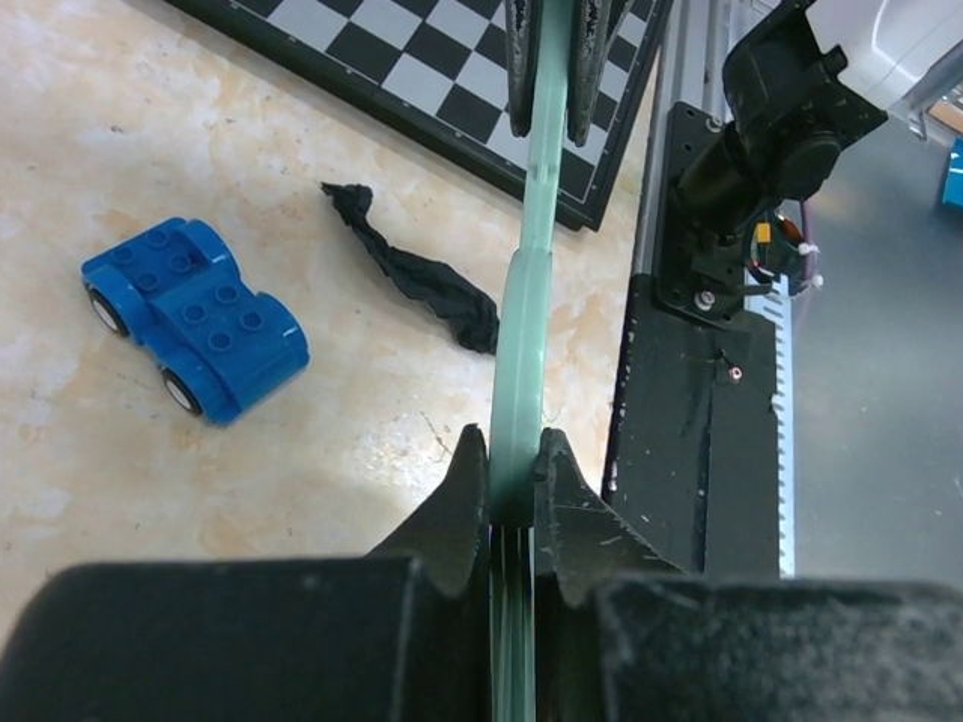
Question: With pixel x growing to the right, is the gripper's x-coordinate smaller or larger than the blue toy car's in the camera image?
Answer: Larger

Question: With the gripper at the image centre, which of its sides is more likely to bump the blue toy car, left or right?
Answer: Left

